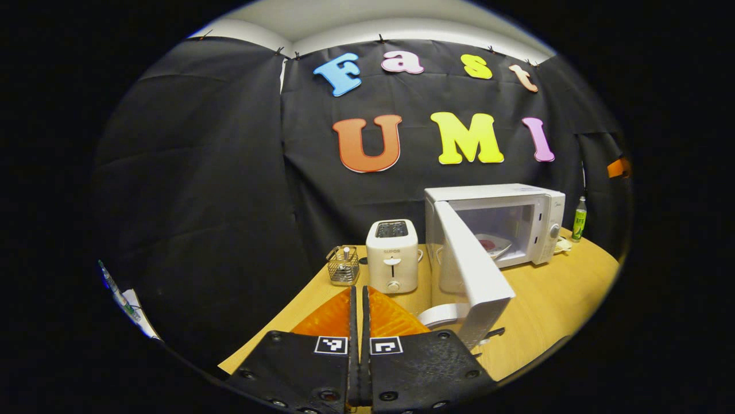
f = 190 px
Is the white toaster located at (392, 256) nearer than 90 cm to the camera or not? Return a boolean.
True
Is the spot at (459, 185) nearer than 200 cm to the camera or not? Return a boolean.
True
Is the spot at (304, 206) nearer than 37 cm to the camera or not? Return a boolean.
False
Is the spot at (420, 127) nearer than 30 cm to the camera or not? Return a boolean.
False
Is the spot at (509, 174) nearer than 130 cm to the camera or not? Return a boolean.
True
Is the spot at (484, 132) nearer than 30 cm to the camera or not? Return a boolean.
False
